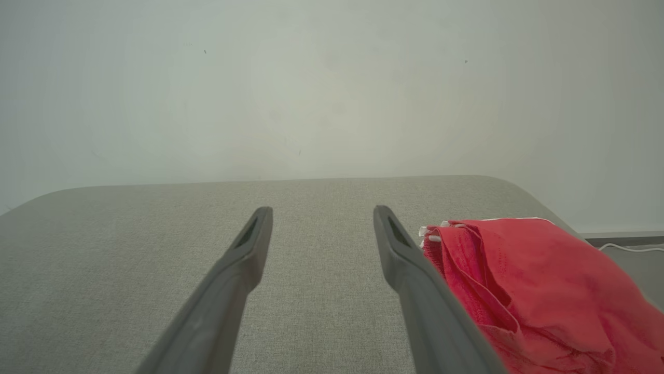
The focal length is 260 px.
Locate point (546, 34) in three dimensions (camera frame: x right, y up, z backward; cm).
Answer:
(44.6, 31.3, -49.6)

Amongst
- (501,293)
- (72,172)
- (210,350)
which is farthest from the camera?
(72,172)

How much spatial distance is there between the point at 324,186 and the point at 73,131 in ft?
2.296

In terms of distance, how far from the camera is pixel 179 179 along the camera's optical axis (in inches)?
27.00

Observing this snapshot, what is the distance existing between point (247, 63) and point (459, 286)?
56.8 centimetres

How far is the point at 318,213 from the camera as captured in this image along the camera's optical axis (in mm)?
383

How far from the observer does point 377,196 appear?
0.428 meters

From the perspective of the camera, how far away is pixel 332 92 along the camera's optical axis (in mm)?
569

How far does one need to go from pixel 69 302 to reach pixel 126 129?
0.511 metres

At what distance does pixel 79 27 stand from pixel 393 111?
28.66 inches

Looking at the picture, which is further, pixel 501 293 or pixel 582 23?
pixel 582 23

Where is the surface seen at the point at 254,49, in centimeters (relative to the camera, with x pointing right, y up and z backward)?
(-16.0, 29.0, -53.5)

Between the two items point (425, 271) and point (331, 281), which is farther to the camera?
point (331, 281)

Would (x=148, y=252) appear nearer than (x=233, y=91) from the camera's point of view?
Yes

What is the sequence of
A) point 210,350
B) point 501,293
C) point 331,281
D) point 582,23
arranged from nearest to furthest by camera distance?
point 210,350 → point 501,293 → point 331,281 → point 582,23

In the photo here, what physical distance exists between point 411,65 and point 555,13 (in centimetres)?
30.0

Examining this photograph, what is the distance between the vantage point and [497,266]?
7.60 inches

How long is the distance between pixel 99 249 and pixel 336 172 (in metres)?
0.478

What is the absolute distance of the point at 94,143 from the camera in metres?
0.651

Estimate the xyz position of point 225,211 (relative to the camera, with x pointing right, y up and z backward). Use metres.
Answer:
(-0.163, -0.040, -0.397)

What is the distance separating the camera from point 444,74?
0.542 m

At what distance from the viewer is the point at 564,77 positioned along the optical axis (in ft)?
1.745

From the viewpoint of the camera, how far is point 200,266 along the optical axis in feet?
0.979
